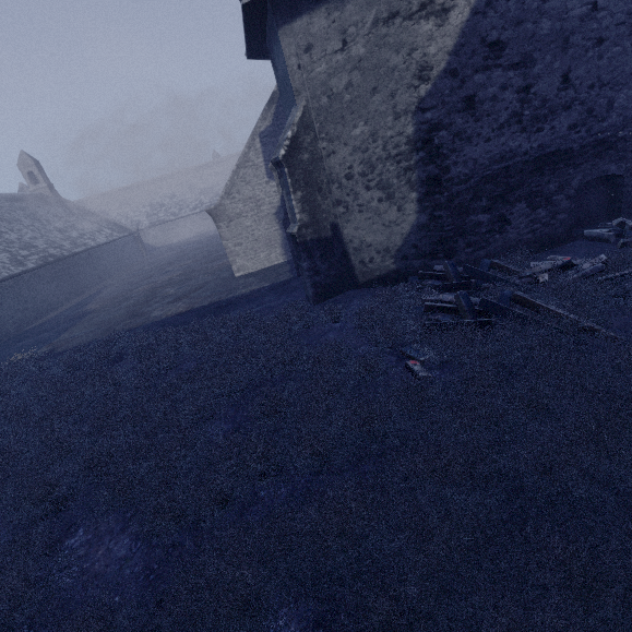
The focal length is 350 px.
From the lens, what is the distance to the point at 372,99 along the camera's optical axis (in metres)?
8.11

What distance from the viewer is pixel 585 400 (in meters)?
3.90

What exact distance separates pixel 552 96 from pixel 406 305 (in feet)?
18.7

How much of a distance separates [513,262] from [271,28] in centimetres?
855

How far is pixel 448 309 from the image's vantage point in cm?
685

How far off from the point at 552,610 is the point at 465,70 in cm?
894

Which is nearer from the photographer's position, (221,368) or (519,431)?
(519,431)

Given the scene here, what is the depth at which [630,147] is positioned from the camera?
8.71 meters

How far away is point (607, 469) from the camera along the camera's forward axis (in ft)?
10.5

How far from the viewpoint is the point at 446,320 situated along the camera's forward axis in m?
6.52

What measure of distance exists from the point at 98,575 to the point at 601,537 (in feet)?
16.8

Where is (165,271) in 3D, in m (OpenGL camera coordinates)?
(-10.94, 3.21, -25.58)

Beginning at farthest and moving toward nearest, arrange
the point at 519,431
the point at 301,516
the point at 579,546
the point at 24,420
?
the point at 24,420 > the point at 519,431 > the point at 301,516 > the point at 579,546

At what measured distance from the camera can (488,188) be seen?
27.5ft

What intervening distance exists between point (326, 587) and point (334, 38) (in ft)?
32.5

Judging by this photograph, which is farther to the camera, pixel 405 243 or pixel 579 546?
pixel 405 243

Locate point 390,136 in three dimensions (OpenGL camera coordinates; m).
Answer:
(1.74, 4.17, -8.27)

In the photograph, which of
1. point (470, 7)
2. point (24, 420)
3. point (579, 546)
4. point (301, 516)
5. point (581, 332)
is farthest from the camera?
point (24, 420)

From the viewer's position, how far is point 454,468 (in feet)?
12.1

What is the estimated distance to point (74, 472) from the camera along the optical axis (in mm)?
5398

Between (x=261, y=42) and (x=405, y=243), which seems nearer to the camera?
(x=405, y=243)

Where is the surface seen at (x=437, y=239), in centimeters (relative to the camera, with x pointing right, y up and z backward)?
(304, 190, -877)

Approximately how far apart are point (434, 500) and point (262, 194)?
1509cm
